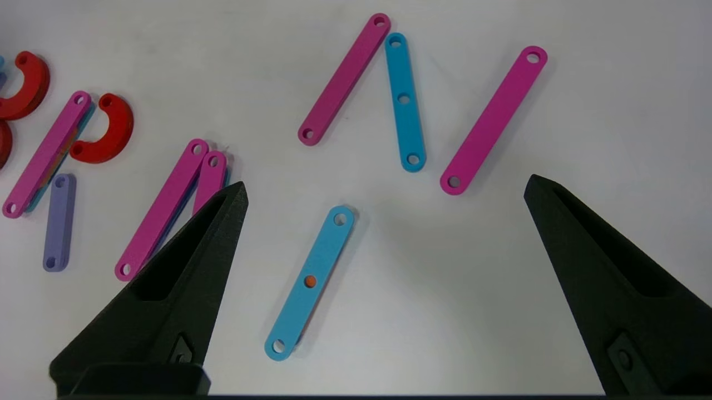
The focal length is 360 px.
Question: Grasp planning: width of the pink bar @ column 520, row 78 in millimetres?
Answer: About 19 mm

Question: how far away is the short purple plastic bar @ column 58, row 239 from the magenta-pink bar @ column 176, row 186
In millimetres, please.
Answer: About 119 mm

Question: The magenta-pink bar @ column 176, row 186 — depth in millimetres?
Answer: About 293 mm

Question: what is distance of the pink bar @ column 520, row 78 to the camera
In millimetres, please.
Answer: About 264 mm

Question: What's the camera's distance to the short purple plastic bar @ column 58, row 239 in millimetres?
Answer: About 307 mm

